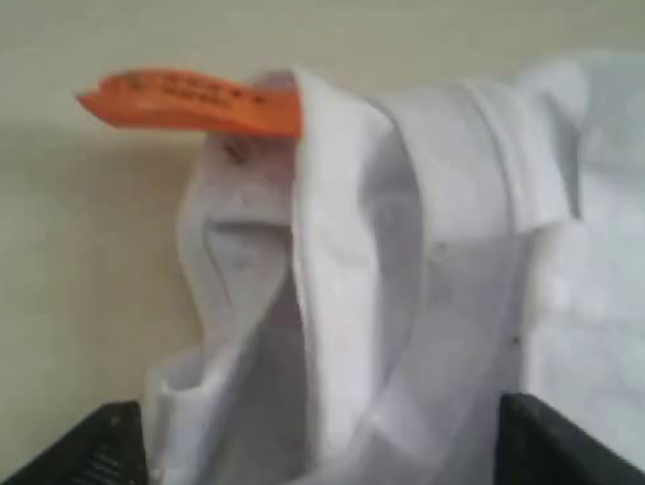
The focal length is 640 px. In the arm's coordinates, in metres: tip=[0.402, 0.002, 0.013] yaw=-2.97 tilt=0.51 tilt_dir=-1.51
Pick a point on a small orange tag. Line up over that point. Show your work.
Small orange tag: pixel (267, 109)
Spot straight below the gripper: (320, 443)
Offset right in the picture ≈ -0.011 m
Offset up in the picture ≈ 0.069 m
Picture right, in the arm's axes = (cos(yaw), sin(yaw)) = (cos(-2.97), sin(-2.97)) = (-0.985, -0.171)
Picture up, in the arm's axes = (-sin(yaw), cos(yaw)) = (0.171, -0.985)
Move = offset right × picture right + offset up × picture up = -0.011 × (-0.985, -0.171) + 0.069 × (0.171, -0.985) = (0.023, -0.066) m
New position = tip + move = (0.402, 0.002) + (0.023, -0.066) = (0.425, -0.064) m
Length of the move = √(0.023² + (-0.066)²) = 0.070 m
Lined up already (within 0.02 m)? 0.070 ≥ 0.02, so no
